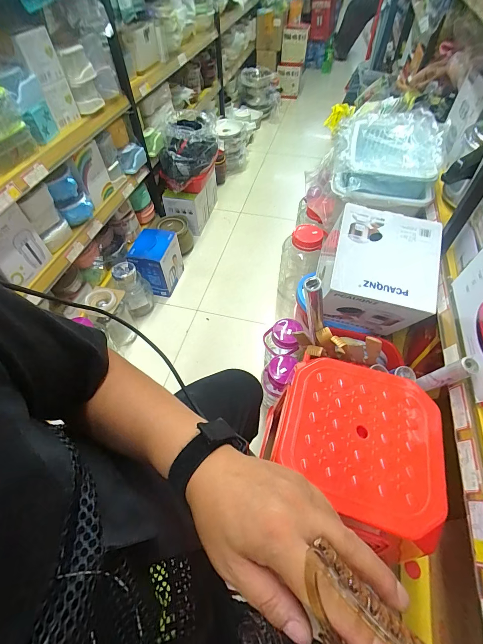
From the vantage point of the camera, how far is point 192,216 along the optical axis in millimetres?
1745

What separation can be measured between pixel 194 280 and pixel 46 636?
161.8 cm

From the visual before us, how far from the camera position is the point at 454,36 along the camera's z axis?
3.909 ft

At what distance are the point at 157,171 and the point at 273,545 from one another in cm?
166.0

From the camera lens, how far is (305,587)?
183 mm

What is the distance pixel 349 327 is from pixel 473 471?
1.803ft

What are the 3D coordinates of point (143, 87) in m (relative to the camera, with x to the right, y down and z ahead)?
(-0.405, -0.978, 1.258)

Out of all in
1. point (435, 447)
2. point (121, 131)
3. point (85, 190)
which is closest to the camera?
point (435, 447)

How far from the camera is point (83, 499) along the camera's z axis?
21.8 centimetres

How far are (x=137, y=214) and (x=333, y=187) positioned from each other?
3.208 feet

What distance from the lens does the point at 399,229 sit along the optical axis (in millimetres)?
842

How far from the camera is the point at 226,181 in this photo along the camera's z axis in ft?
7.098

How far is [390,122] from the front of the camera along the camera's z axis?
1.157m

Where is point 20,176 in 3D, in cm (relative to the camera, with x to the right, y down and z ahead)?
(-61.7, -40.7, 84.6)

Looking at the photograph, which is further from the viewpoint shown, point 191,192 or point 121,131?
point 191,192

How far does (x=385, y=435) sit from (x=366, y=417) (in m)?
0.042

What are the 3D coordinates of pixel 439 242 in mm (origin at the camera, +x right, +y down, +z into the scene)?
(546, -221, 836)

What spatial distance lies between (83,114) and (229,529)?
1302 millimetres

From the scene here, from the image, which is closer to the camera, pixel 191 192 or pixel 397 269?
pixel 397 269

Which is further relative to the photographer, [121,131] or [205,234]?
[205,234]

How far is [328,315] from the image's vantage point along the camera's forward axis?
3.232ft

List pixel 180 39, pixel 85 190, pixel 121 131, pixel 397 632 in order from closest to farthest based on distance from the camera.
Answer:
pixel 397 632 < pixel 85 190 < pixel 121 131 < pixel 180 39

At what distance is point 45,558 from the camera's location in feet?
0.581
